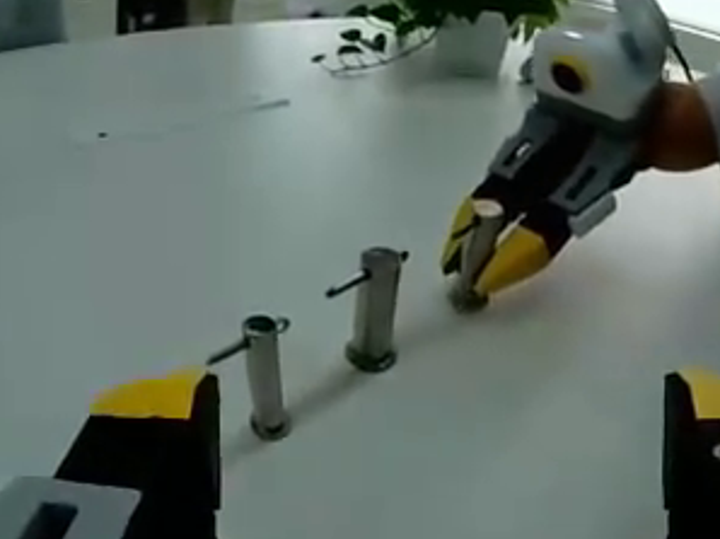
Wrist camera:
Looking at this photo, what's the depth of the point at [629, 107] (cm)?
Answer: 24.5 cm.
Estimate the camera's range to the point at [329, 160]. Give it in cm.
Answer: 49.0 cm.
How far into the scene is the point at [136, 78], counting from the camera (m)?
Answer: 0.678 m.
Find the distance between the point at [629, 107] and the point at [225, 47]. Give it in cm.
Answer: 87.2 cm.
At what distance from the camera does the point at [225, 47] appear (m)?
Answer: 0.923 m.
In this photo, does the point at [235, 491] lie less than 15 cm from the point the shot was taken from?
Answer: No.
